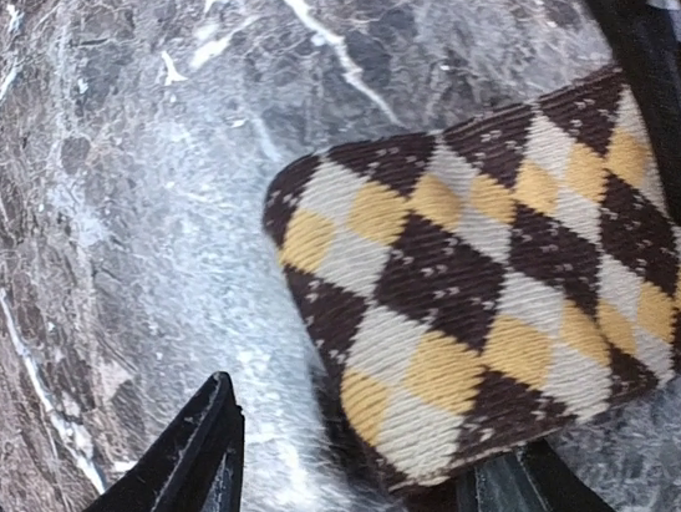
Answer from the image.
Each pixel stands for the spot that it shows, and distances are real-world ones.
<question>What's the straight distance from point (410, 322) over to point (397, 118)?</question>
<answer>Between point (410, 322) and point (397, 118), the distance is 0.060 m.</answer>
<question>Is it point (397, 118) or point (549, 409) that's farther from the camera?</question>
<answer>Comparing point (397, 118) with point (549, 409), the object at greater depth is point (397, 118).</answer>
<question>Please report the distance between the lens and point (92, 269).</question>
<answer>Along the camera's viewing axis, point (92, 269) is 0.134 m out.</answer>
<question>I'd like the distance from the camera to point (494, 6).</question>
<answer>In camera coordinates, point (494, 6) has a depth of 0.109 m.</answer>
